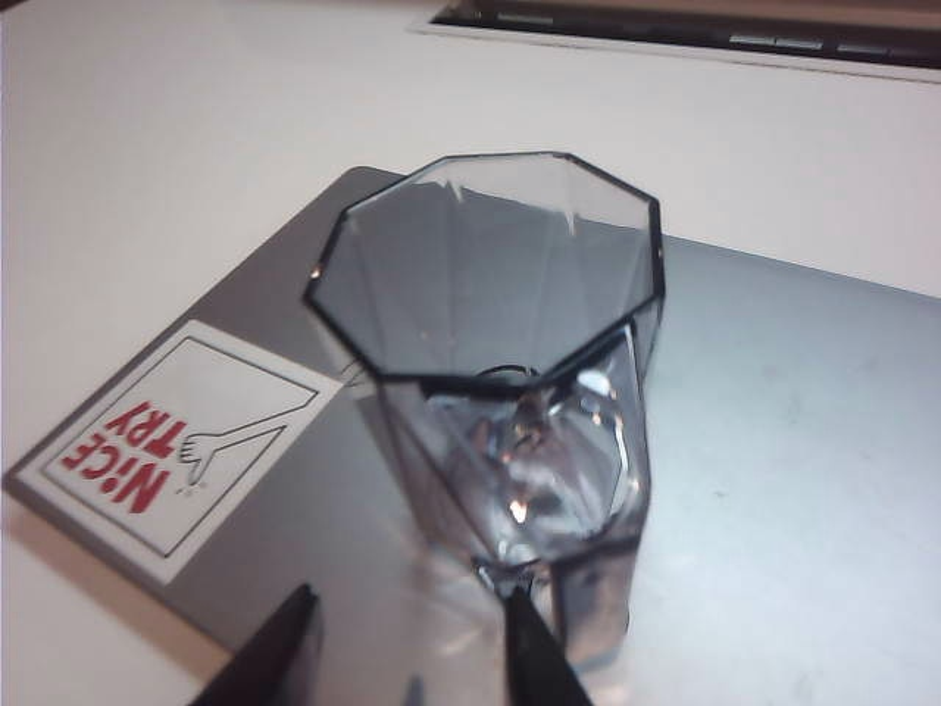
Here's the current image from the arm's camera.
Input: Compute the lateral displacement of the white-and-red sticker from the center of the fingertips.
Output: left 4.4 inches
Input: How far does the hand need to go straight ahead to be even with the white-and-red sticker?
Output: 5.1 inches
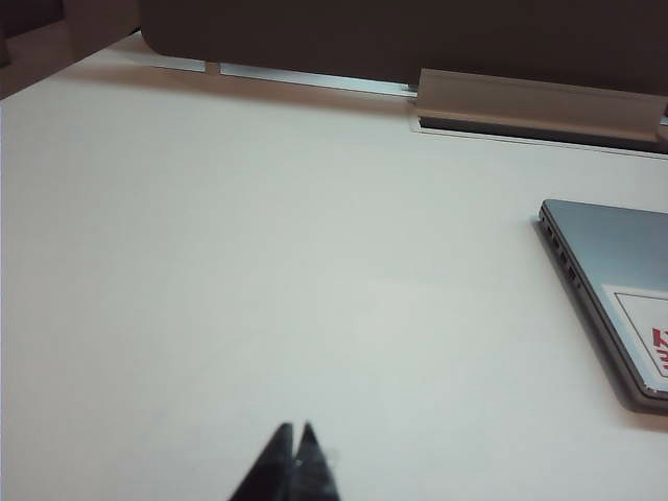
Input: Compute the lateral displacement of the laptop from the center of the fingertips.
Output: right 8.8 inches
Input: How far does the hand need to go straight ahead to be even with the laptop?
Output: 10.8 inches
